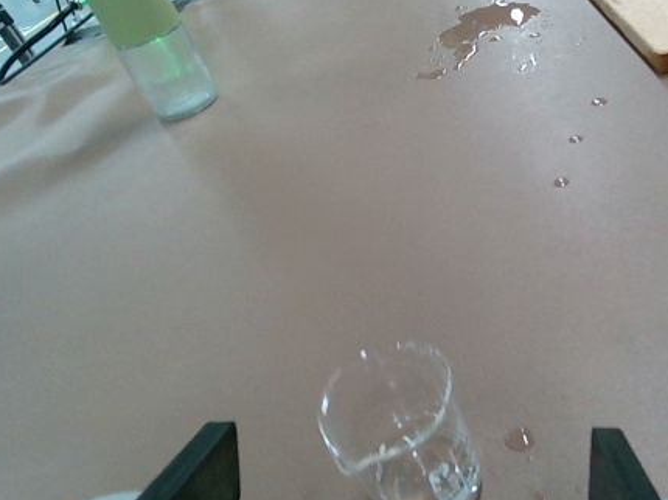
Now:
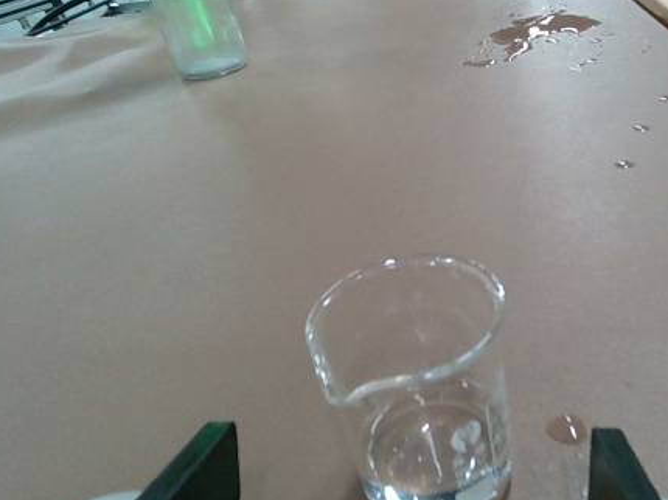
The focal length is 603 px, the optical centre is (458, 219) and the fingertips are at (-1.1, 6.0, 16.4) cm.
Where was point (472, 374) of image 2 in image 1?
[439, 430]
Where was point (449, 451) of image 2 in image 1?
[430, 483]
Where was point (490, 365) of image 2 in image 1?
[450, 422]
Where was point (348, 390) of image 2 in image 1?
[355, 461]
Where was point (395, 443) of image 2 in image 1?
[396, 472]
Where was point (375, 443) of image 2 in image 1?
[381, 482]
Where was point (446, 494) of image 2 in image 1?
out of view
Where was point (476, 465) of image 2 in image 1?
[449, 489]
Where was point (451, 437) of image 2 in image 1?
[429, 475]
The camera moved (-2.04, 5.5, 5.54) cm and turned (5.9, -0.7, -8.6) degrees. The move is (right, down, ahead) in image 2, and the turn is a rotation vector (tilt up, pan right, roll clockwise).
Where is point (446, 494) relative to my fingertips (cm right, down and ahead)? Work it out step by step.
In image 1: out of view, so can't triangulate
Estimated depth ≈ 15.7 cm
Right of the camera = (x - centre x) * depth / focal length = (446 - 458) * 15.7 / 603 = -0.3 cm
Down from the camera = (y - centre y) * depth / focal length = (494 - 219) * 15.7 / 603 = 7.2 cm
From the fingertips = (right, down, depth) - fingertips = (-0.3, 7.2, 15.7) - (-1.1, 6.0, 16.4) = (0.8, 1.2, -0.7) cm
If I closed now, would that point be between the fingertips? maybe
